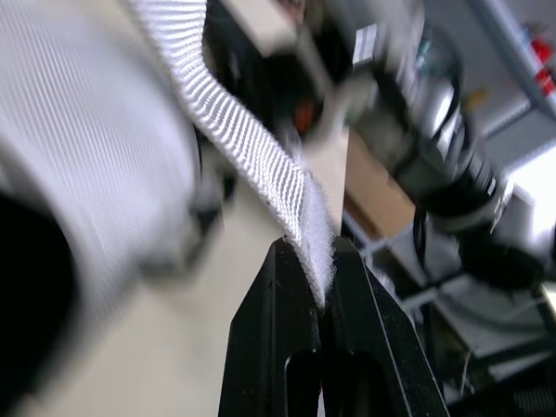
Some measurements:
I'm trying to tell which is farther from the camera, the point at column 413, row 129 or the point at column 308, row 37.
[a] the point at column 413, row 129
[b] the point at column 308, row 37
=> a
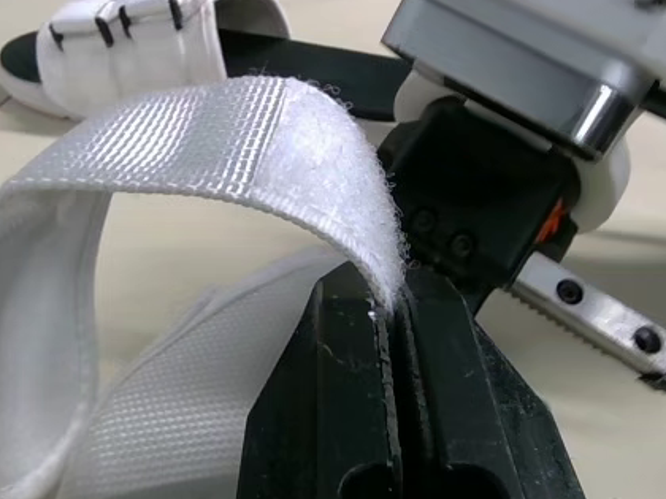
I'm trying to tell which is farther from the camera, the point at column 533, row 118 or the point at column 417, row 206.
[a] the point at column 417, row 206
[b] the point at column 533, row 118
=> a
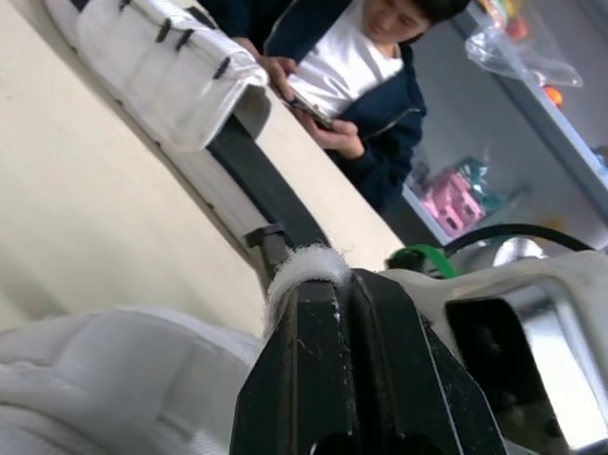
I'm trying to tell which is farther from the camera, the white strap located at column 303, row 270 or the seated person located at column 351, row 64.
[a] the white strap
[b] the seated person
=> b
